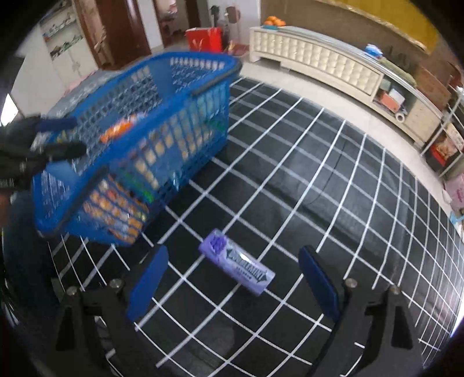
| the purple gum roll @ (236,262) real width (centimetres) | 2.8 |
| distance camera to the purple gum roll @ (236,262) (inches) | 6.2 |
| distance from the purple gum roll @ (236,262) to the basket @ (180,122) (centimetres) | 13.8 |
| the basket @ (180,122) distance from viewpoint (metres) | 0.144 |
